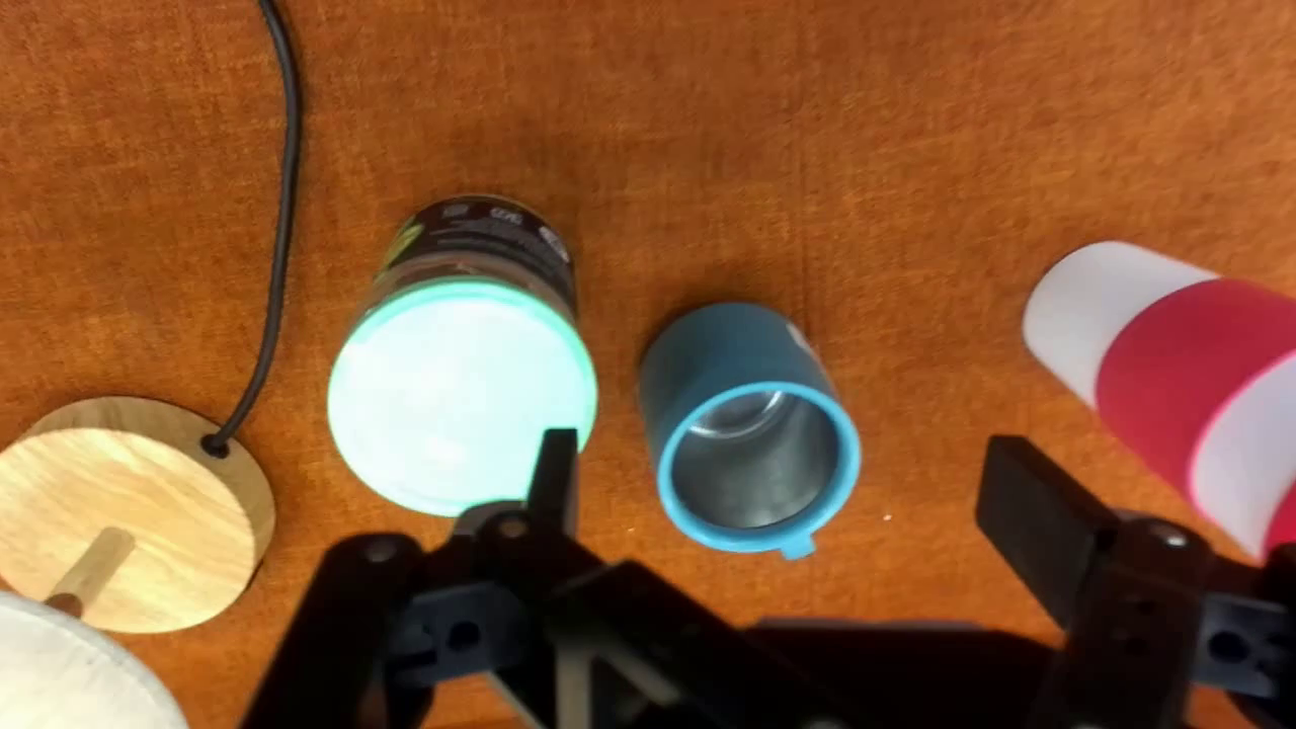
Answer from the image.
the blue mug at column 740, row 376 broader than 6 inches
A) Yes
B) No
B
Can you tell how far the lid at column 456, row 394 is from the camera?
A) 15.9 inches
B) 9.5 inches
B
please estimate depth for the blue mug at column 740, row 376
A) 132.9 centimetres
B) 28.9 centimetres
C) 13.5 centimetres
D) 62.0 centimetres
B
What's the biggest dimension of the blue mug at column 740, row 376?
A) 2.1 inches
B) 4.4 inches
B
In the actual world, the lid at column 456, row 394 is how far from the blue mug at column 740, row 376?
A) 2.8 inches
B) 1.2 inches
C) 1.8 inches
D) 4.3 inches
D
